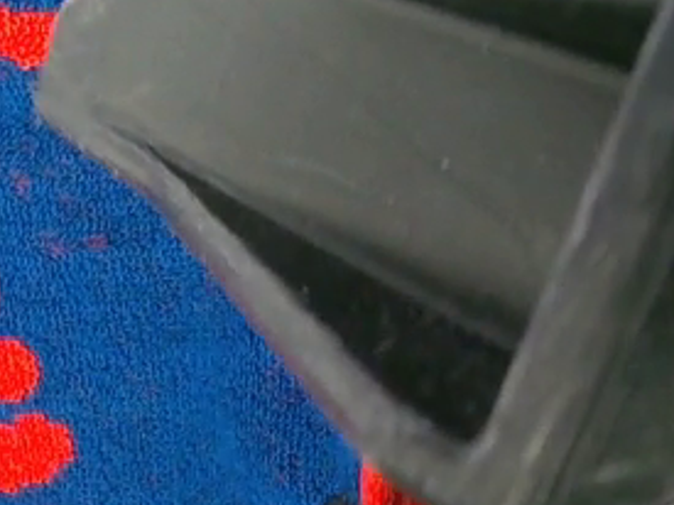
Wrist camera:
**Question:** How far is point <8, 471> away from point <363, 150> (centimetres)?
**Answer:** 13.6 centimetres

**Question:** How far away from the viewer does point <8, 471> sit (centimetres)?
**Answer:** 18.0 centimetres

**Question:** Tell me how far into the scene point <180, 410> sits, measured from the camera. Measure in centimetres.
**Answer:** 17.3 centimetres

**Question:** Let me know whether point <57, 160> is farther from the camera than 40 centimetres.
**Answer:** no

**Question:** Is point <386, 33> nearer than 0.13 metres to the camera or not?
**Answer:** yes

